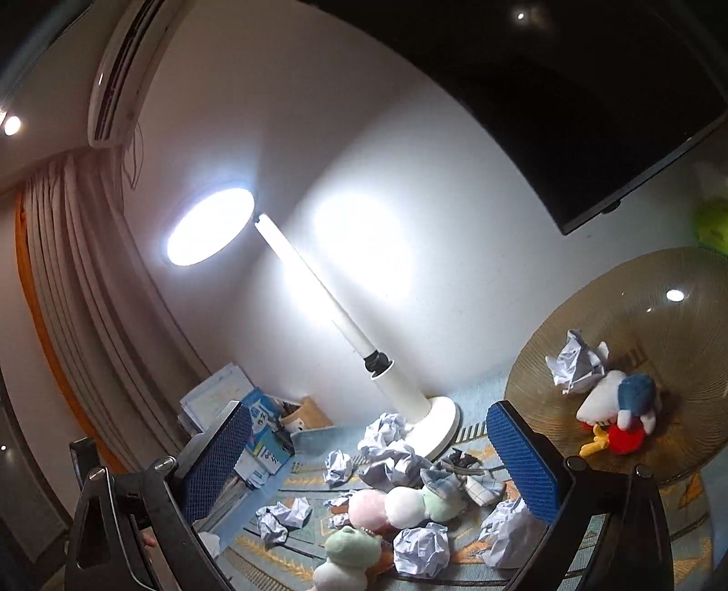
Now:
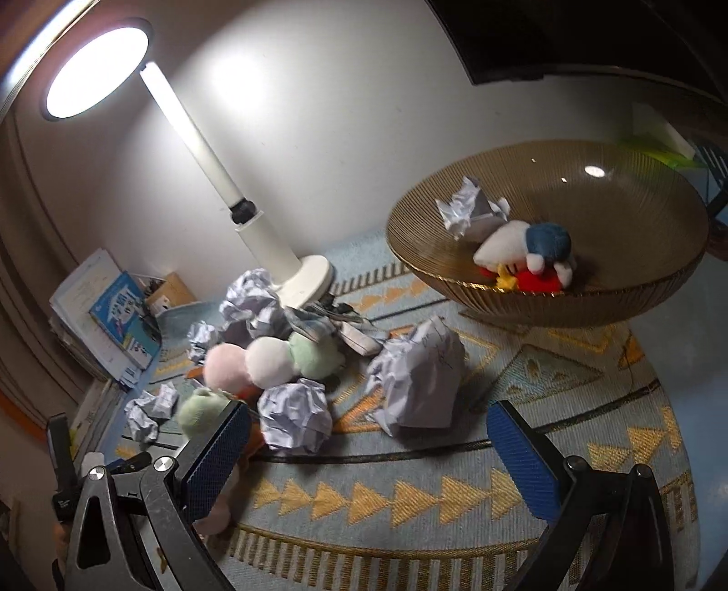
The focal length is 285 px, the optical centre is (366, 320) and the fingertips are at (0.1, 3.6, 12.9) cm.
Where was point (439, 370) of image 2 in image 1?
[531, 530]
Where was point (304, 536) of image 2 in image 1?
out of view
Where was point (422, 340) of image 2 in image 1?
[521, 511]
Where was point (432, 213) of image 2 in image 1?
[542, 370]
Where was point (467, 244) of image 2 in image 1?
[573, 395]
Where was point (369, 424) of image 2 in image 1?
[478, 559]
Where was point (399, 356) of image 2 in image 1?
[504, 522]
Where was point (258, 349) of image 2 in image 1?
[396, 499]
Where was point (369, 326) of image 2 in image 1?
[489, 477]
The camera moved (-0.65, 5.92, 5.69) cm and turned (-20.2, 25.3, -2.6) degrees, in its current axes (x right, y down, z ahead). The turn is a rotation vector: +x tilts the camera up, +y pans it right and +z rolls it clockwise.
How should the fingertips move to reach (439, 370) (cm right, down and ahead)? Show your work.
In image 1: (531, 530)
Lens distortion: too large to triangulate
Depth by eye ≈ 14.5 cm
Right of the camera = (x - centre x) · depth / focal length = (439 - 366) · 14.5 / 285 = 3.7 cm
Down from the camera = (y - centre y) · depth / focal length = (370 - 320) · 14.5 / 285 = 2.5 cm
Offset = (right, down, depth) - fingertips = (3.7, 2.5, 14.5) - (0.1, 3.6, 12.9) = (3.6, -1.1, 1.6) cm
Between the fingers? no
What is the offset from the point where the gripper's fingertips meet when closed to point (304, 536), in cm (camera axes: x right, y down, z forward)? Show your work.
In image 1: out of view, so can't triangulate
Depth by eye ≈ 13.7 cm
Right of the camera ≈ -3.9 cm
Down from the camera ≈ 13.5 cm
Offset = (right, down, depth) - fingertips = (-3.9, 13.5, 13.7) - (0.1, 3.6, 12.9) = (-4.0, 9.9, 0.8) cm
Between the fingers? no
